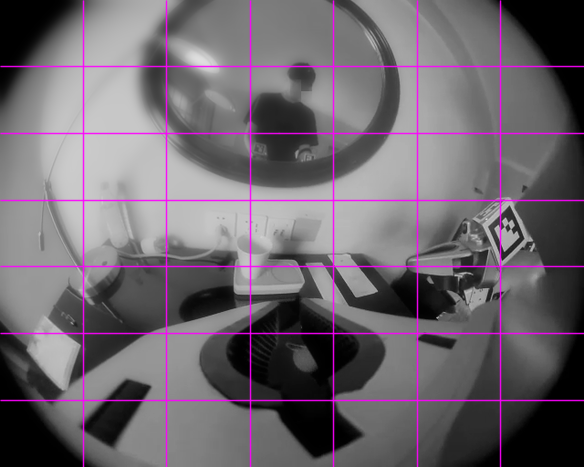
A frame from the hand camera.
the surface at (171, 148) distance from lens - 0.27 metres
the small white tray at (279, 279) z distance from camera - 0.35 metres
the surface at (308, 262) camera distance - 0.50 metres
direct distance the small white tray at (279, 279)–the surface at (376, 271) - 0.45 metres
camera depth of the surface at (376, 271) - 0.53 metres
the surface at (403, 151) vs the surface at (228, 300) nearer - the surface at (228, 300)
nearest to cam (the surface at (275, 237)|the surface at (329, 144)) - the surface at (329, 144)
